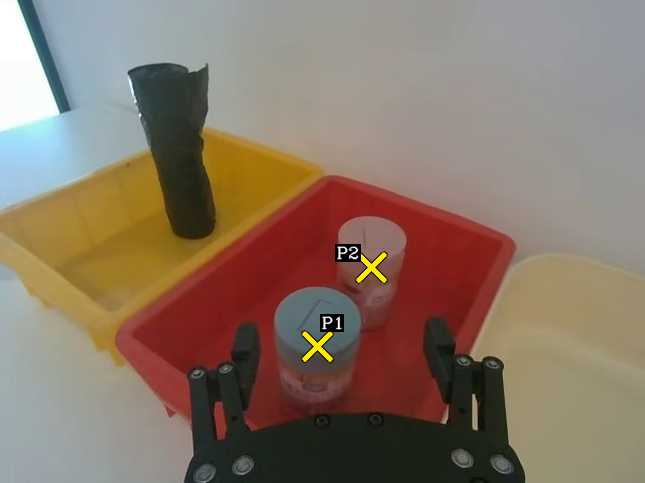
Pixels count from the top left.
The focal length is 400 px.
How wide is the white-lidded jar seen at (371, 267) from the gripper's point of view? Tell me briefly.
I'd estimate 0.04 meters.
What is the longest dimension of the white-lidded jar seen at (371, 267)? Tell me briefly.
Maybe 0.09 meters.
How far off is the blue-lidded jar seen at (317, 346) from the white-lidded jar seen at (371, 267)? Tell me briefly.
My estimate is 0.08 meters.
